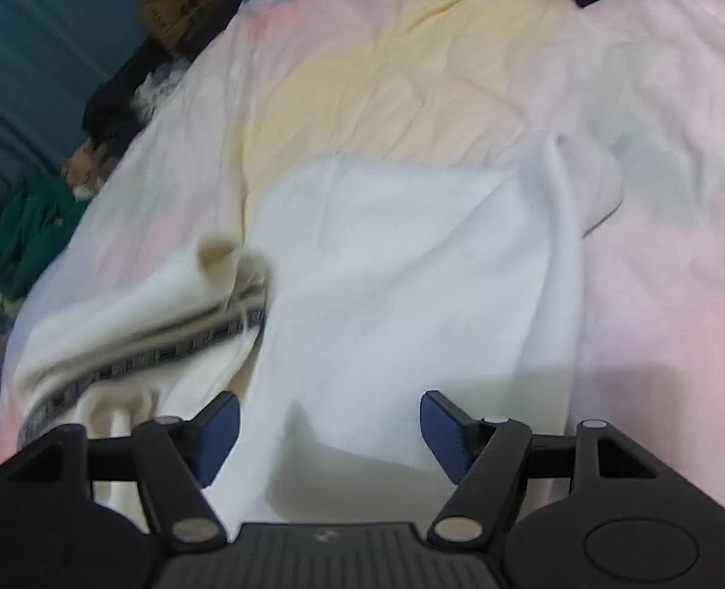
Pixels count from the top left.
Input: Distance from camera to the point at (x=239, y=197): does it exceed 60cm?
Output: no
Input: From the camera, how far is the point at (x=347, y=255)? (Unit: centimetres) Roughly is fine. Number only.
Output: 27
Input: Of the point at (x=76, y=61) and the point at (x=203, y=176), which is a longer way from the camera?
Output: point at (x=76, y=61)
